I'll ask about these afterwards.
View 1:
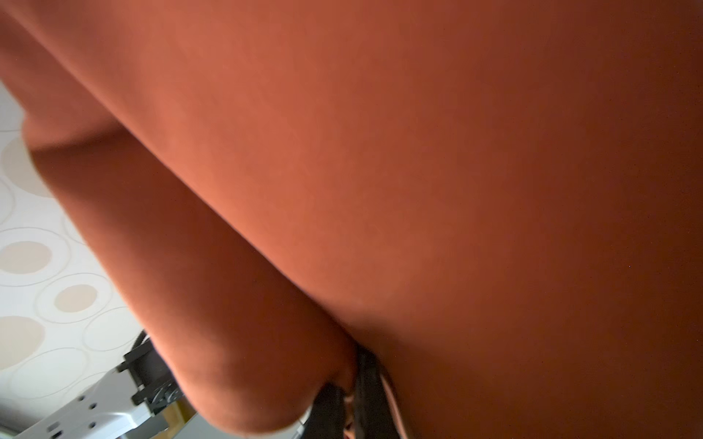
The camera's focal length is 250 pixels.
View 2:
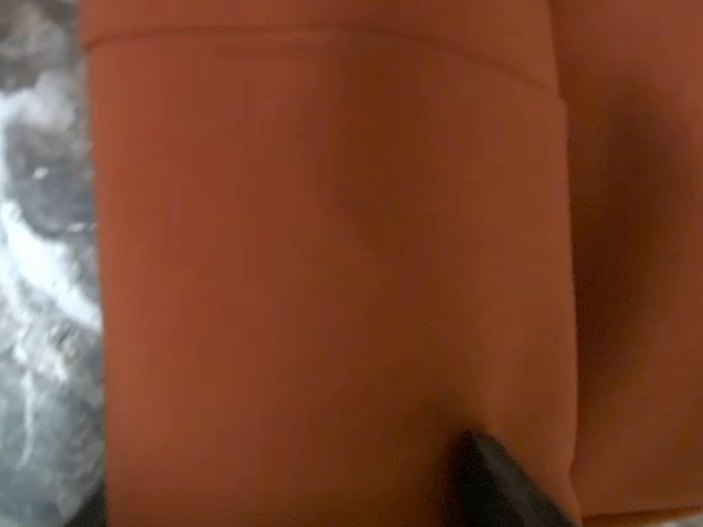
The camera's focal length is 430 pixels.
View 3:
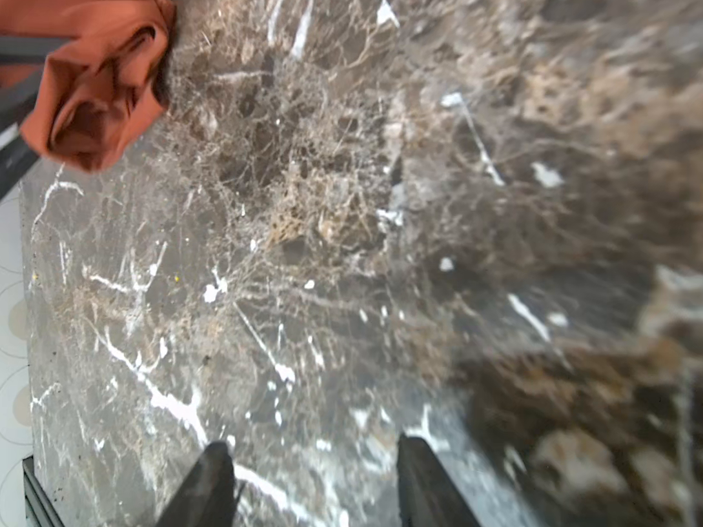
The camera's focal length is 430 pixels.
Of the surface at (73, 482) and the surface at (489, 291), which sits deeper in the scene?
surface at (73, 482)
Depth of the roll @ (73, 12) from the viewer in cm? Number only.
18.6
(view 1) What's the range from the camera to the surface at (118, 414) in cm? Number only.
29.0
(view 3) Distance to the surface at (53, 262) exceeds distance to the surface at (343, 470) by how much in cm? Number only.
25.7
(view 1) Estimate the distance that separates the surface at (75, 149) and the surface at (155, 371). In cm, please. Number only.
38.3
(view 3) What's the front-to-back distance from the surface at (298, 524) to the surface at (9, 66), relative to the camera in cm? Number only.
2.9
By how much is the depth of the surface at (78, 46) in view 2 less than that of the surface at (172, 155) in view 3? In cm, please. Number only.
12.4
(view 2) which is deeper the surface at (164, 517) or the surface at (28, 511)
surface at (28, 511)
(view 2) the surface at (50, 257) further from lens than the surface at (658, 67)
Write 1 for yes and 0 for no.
0
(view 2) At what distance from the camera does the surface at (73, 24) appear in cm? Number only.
8.0
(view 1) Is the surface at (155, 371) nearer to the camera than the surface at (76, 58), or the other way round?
surface at (76, 58)
